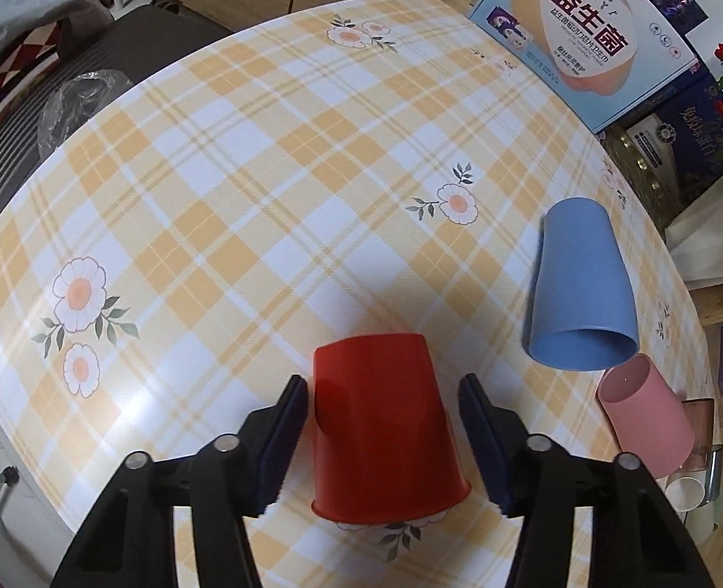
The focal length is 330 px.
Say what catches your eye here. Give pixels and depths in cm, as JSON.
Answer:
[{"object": "checked tablecloth", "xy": [225, 198], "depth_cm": 15.6}, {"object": "red cup", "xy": [384, 426], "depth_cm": 9.8}]

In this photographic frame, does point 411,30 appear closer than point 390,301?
No

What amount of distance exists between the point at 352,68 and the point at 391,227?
13.8 centimetres

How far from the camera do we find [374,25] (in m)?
0.229

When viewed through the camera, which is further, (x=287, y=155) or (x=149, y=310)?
(x=287, y=155)

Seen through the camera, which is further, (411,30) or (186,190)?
(411,30)

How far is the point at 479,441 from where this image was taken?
0.084m

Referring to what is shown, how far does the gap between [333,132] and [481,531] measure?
0.265 metres

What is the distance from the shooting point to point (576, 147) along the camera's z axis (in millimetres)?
279

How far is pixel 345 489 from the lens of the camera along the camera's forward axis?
0.092m

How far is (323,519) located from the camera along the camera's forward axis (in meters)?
0.133

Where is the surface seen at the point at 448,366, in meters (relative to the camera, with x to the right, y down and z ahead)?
(0.047, 0.039, 0.171)

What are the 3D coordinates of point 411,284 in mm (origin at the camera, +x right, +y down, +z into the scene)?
(27, -5, 176)

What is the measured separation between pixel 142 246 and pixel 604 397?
318 mm

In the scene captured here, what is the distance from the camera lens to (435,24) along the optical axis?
0.861 feet

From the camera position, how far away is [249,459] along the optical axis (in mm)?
71

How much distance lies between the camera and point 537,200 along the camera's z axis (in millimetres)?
228

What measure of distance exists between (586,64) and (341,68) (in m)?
0.371
